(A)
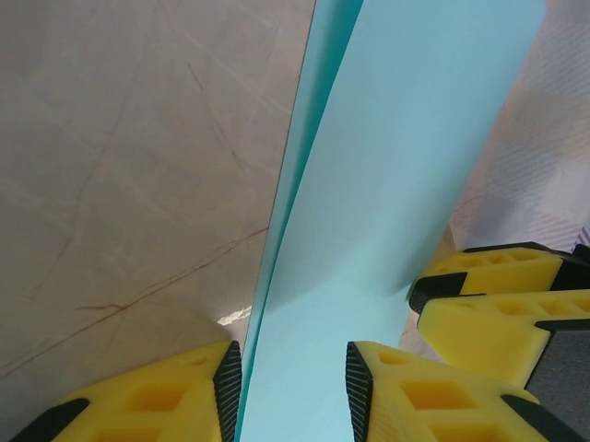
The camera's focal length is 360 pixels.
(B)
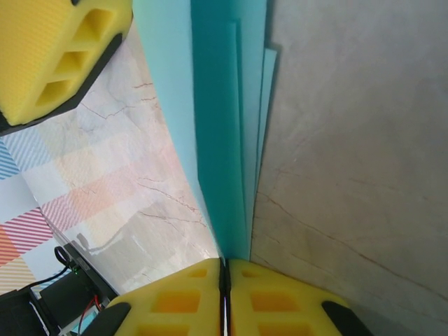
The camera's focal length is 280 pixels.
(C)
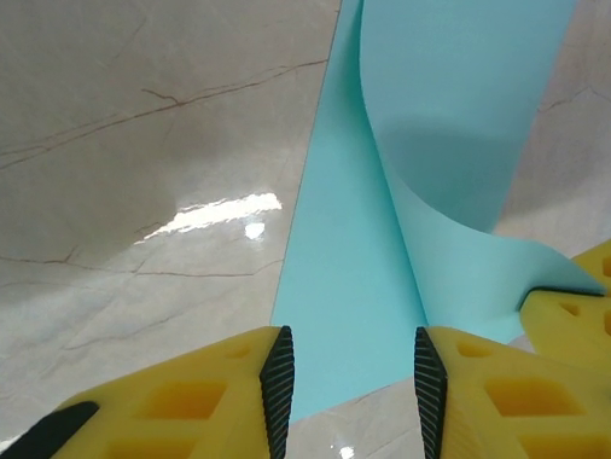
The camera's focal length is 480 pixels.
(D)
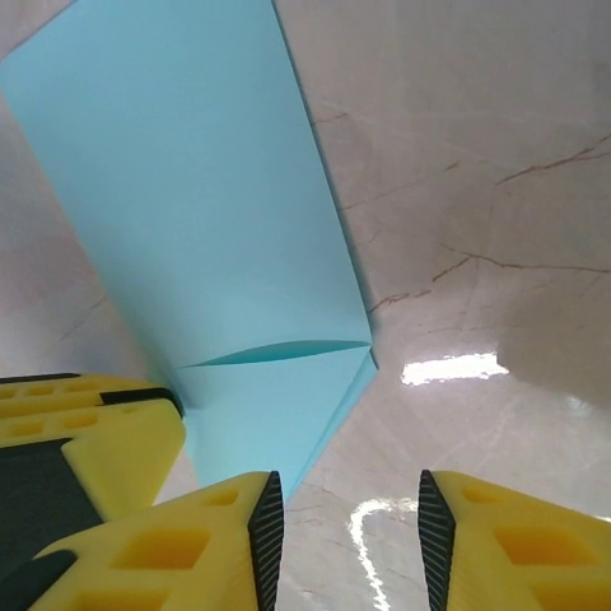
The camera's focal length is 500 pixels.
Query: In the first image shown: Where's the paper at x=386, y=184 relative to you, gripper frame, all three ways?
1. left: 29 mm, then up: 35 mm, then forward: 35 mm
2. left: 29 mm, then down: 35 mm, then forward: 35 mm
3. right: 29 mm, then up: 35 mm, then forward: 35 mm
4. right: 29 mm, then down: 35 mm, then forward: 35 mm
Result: 3
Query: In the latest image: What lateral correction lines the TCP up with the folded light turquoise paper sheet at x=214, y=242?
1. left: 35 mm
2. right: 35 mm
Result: 1
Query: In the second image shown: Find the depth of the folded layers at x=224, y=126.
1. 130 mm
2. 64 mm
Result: 2
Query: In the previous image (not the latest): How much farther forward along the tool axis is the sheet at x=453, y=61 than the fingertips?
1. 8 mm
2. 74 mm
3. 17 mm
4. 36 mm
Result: 2
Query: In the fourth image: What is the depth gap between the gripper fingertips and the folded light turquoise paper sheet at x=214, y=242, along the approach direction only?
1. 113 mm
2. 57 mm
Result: 2
